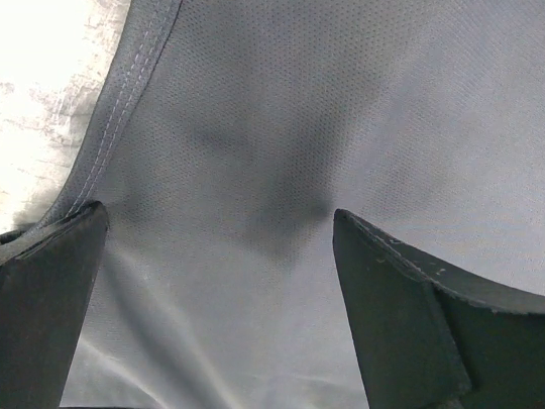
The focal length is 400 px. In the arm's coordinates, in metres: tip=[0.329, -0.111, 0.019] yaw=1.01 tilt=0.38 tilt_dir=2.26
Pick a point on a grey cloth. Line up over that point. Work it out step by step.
Grey cloth: at (366, 70)
Spot straight below the gripper: (215, 200)
Gap right in the image ~ 0.052 m
Gap up in the image ~ 0.052 m
Image right, in the arm's axes = (cos(yaw), sin(yaw)) = (cos(1.01), sin(1.01)) = (0.532, 0.847)
Image up, in the arm's axes = (-sin(yaw), cos(yaw)) = (-0.847, 0.532)
Move = gap right * image right + gap up * image up = 0.052 * (0.532, 0.847) + 0.052 * (-0.847, 0.532) = (-0.016, 0.072) m
Target = tip + move = (0.329, -0.111) + (-0.016, 0.072) = (0.313, -0.039) m
Distance to move = sqrt((-0.016)**2 + 0.072**2) = 0.074 m
Lined up already (within 0.02 m)? 0.074 >= 0.02, so no
